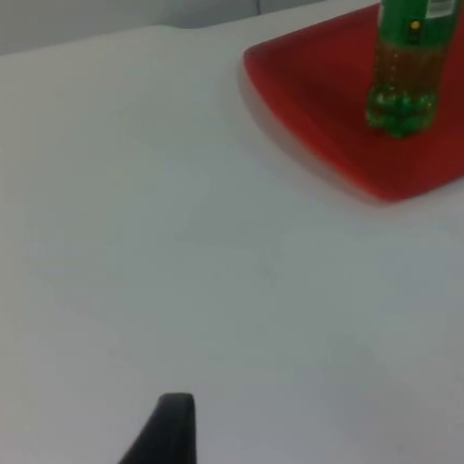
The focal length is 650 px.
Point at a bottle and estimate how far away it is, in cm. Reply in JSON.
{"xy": [416, 20], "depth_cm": 49.7}
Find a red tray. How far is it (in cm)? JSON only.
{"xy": [310, 73], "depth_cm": 65.8}
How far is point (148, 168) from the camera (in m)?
0.59
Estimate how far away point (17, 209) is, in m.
0.56
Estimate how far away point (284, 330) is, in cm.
46.5
